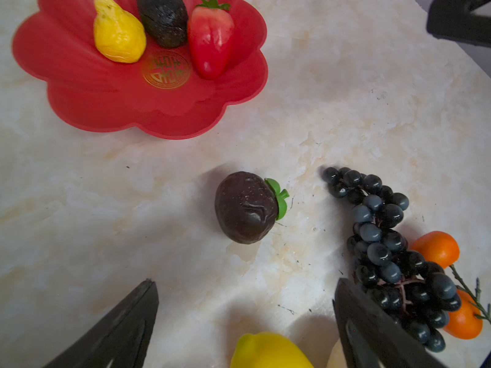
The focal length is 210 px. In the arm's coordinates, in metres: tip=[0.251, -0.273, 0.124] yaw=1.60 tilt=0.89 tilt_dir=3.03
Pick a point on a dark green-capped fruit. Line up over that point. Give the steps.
Dark green-capped fruit: at (247, 207)
Where the gripper would land: (224, 281)
Error right in the image ≈ 0.014 m
Error up in the image ≈ 0.054 m
Image right, in the arm's axes = (cos(yaw), sin(yaw)) = (cos(1.60), sin(1.60)) = (-0.029, 1.000)
Image up, in the arm's axes = (-sin(yaw), cos(yaw)) = (-1.000, -0.029)
Move = error right · image right + error up · image up = 0.014 · (-0.029, 1.000) + 0.054 · (-1.000, -0.029) = (-0.054, 0.012) m
New position = tip + move = (0.251, -0.273) + (-0.054, 0.012) = (0.197, -0.261) m
Distance to move = √((-0.054)² + 0.012²) = 0.055 m
Lined up before the move (within 0.02 m)? 0.055 ≥ 0.02, so no
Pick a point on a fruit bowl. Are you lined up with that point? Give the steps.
Fruit bowl: at (89, 95)
Where the gripper would land: (224, 281)
Error right in the image ≈ -0.144 m
Error up in the image ≈ 0.162 m
Image right, in the arm's axes = (cos(yaw), sin(yaw)) = (cos(1.60), sin(1.60)) = (-0.029, 1.000)
Image up, in the arm's axes = (-sin(yaw), cos(yaw)) = (-1.000, -0.029)
Move = error right · image right + error up · image up = -0.144 · (-0.029, 1.000) + 0.162 · (-1.000, -0.029) = (-0.158, -0.149) m
New position = tip + move = (0.251, -0.273) + (-0.158, -0.149) = (0.093, -0.422) m
Distance to move = √((-0.158)² + (-0.149)²) = 0.217 m
Lined up (within 0.02 m)? 0.217 ≥ 0.02, so no
